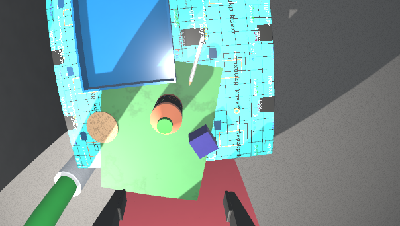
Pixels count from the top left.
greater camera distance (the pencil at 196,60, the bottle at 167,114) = pencil
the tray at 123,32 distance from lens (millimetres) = 505
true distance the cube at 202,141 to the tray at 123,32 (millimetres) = 312
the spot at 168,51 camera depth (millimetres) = 527
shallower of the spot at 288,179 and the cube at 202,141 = cube at 202,141
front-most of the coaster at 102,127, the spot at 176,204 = coaster at 102,127
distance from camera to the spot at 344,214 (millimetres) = 1594
